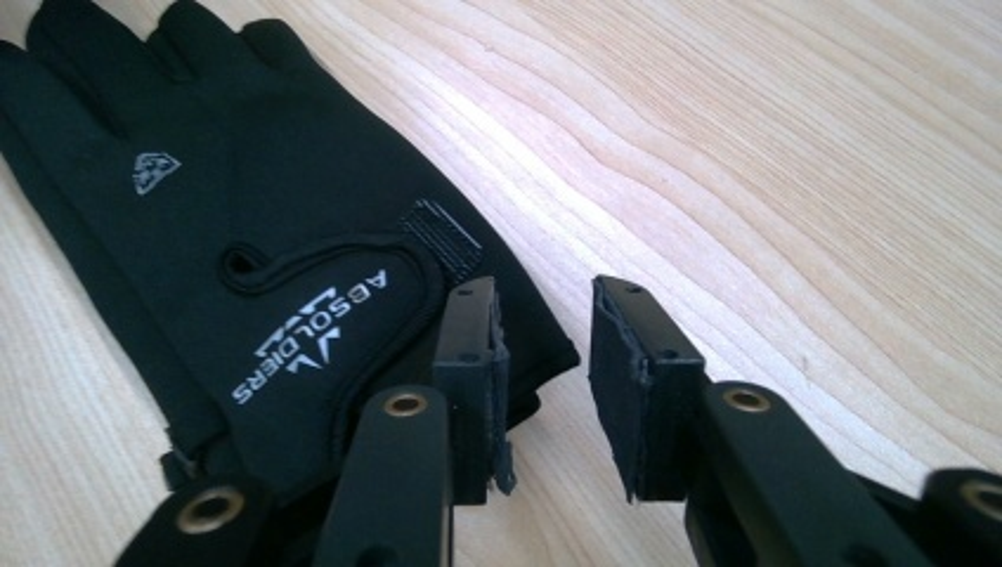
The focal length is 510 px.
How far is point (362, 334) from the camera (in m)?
0.122
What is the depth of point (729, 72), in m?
0.208
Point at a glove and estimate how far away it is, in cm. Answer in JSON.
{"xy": [270, 239], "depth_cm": 13.6}
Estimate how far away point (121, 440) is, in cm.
14.7
